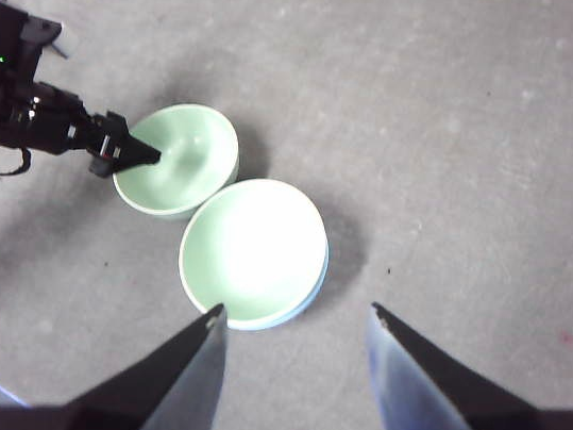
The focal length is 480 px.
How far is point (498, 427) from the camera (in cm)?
6.7
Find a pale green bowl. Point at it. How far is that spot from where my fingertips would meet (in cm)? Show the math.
Where the fingertips would meet: at (298, 315), depth: about 13.4 cm
Pale green bowl: at (195, 138), depth: about 54.3 cm
Ahead = object depth - fingertip depth = 54.3 - 13.4 = 40.9 cm
Right of the fingertips: about -11.7 cm
Down from the fingertips: about -12.1 cm
Distance = sqrt(ahead^2 + right^2 + down^2) = sqrt(40.9^2 + (-11.7)^2 + (-12.1)^2) = 44.2 cm
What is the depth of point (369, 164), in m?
0.52
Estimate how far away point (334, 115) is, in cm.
55.9
